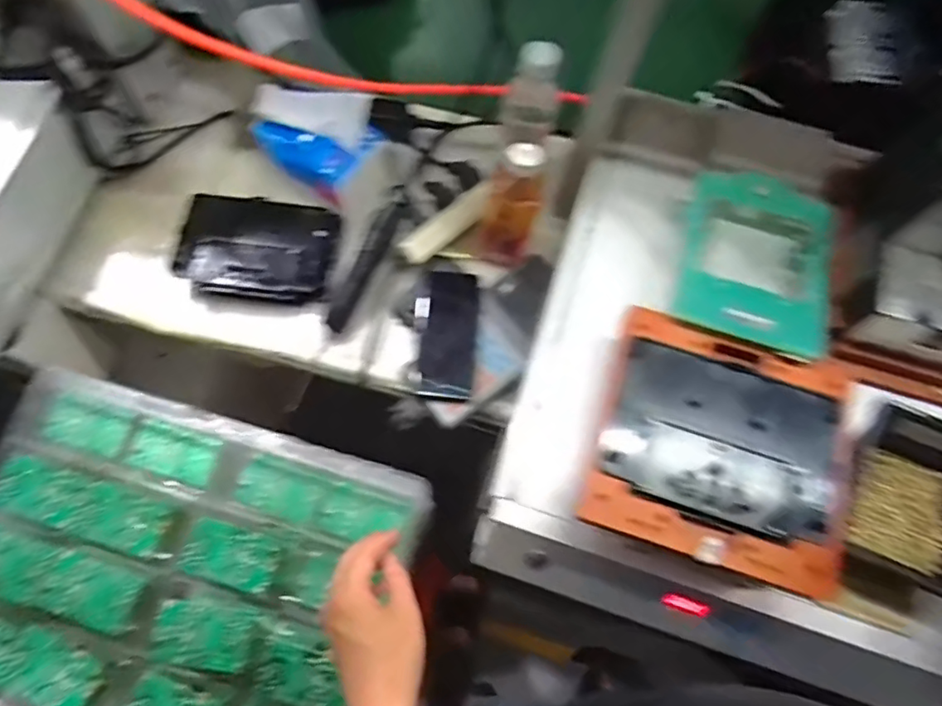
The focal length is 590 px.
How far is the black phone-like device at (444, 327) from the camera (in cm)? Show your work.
Opposite edges: (453, 271), (445, 400)
Real span ~ 16.2 cm
Apparent span = sqrt((453 - 445)**2 + (400 - 271)**2) = 129 px
Distance = focal length * real span / apparent span = 590 * 16.2 / 129 = 74.1 cm
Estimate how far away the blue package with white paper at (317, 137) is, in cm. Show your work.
Opposite edges: (253, 137), (385, 137)
Real span ~ 17.4 cm
Apparent span = 385 - 253 = 132 px
Distance = focal length * real span / apparent span = 590 * 17.4 / 132 = 77.8 cm
